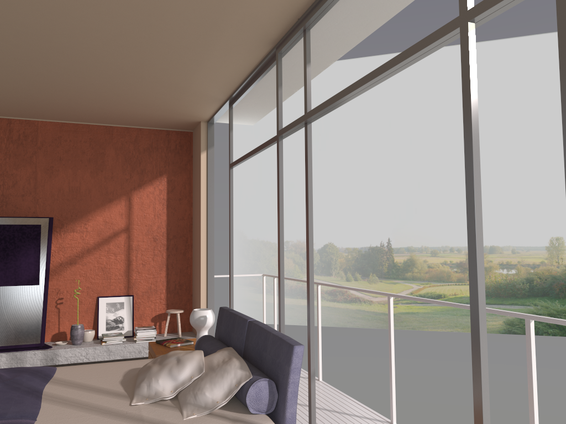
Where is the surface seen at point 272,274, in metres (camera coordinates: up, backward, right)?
(-3.05, -24.04, -0.53)

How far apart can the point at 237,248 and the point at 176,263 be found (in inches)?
702

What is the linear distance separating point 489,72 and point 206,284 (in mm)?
19332

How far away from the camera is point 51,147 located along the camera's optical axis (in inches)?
254

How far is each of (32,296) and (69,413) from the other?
367cm

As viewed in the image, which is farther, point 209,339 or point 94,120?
point 94,120

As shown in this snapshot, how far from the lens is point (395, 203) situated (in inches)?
880

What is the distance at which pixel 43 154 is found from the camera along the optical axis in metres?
6.41

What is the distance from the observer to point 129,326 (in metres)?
6.56

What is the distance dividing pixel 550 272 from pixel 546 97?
288 inches

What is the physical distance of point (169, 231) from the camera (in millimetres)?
6926

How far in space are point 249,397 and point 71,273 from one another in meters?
4.62

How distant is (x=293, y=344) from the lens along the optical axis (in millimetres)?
2644

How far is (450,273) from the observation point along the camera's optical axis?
21.4 metres

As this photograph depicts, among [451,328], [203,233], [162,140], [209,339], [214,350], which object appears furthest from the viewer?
[451,328]

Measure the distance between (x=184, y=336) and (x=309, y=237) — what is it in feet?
12.1

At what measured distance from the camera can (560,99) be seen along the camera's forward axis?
20.5 m

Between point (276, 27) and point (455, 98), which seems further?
point (455, 98)

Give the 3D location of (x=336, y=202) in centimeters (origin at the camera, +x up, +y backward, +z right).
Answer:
(43, -2323, 255)

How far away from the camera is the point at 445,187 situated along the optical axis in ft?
71.2

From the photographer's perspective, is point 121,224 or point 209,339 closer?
point 209,339

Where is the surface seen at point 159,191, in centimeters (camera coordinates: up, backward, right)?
(28, -691, -174)

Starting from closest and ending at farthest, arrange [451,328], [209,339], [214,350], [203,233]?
[214,350] → [209,339] → [203,233] → [451,328]
